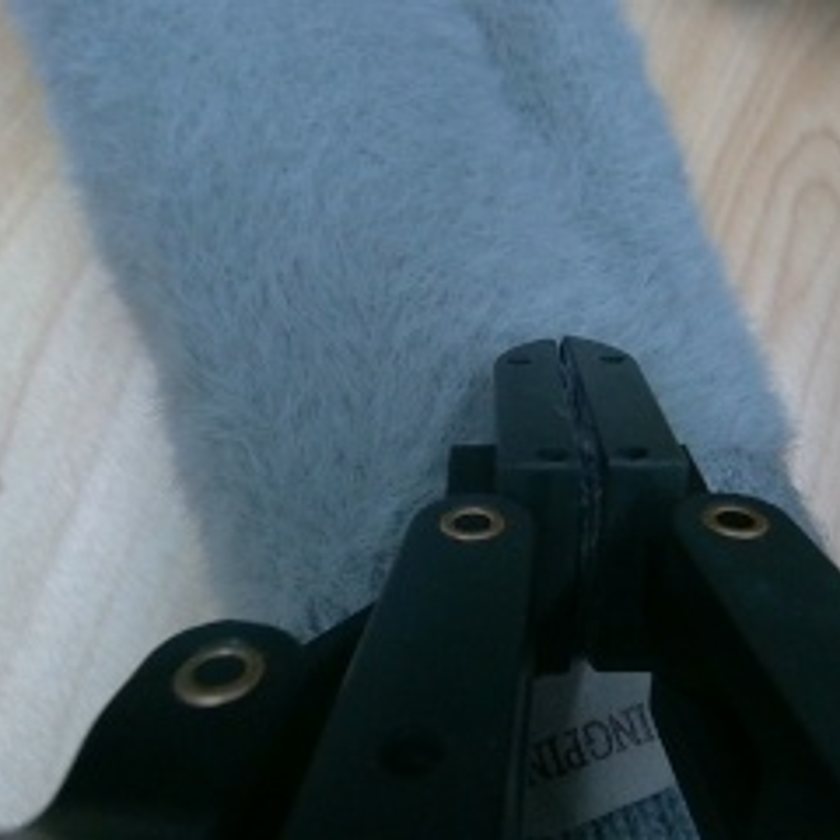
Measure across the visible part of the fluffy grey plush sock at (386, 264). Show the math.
Physical size ≈ 10.4 cm
Endpoints: (152, 347), (677, 162)
Size in pixels = √((677 - 152)² + (347 - 162)²) = 557 px
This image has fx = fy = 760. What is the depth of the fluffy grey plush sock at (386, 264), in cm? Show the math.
Distance = focal length × physical size / size in pixels = 760 × 10.4 / 557 = 14.2 cm
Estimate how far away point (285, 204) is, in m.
0.125
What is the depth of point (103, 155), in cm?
12.5
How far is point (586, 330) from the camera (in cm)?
12.3
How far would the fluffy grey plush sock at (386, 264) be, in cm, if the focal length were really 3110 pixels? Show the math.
Distance = focal length × physical size / size in pixels = 3110 × 10.4 / 557 = 58.1 cm
